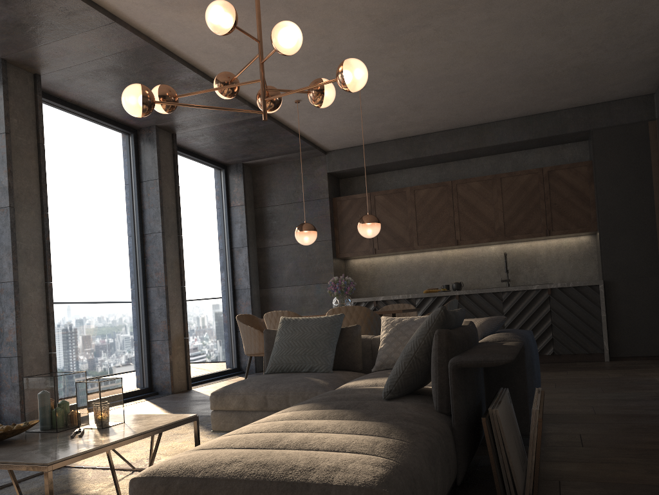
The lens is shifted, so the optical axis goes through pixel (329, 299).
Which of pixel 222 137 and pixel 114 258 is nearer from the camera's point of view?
pixel 114 258

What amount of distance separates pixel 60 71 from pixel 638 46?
17.1ft

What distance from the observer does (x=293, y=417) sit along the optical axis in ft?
7.54

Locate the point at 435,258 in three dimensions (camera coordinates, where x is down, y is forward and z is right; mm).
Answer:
(-571, 7952, 1481)

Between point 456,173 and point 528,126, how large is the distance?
1149mm

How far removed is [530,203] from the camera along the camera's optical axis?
7169 mm

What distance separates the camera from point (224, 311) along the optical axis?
26.2 ft

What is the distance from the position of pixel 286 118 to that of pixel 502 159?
302 centimetres

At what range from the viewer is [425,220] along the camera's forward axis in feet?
25.1

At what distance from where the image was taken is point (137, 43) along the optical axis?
177 inches

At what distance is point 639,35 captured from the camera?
505 cm

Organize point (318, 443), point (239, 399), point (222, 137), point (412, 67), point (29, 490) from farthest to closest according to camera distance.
point (222, 137)
point (412, 67)
point (239, 399)
point (29, 490)
point (318, 443)

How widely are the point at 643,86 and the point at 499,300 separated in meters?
2.84

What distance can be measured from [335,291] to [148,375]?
235cm

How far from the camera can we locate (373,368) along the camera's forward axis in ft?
12.7

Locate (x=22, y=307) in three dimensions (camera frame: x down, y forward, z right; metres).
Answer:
(0.06, 4.64, -2.50)

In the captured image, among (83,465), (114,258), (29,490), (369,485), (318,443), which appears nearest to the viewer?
(369,485)

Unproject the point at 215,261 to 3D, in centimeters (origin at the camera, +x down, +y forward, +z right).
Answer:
(-53, 787, -157)

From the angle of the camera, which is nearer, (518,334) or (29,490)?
(29,490)

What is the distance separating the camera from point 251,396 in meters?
3.55

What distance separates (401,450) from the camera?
1778 mm

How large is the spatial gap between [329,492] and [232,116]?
5490 millimetres

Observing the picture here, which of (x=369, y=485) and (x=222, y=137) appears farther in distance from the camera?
(x=222, y=137)
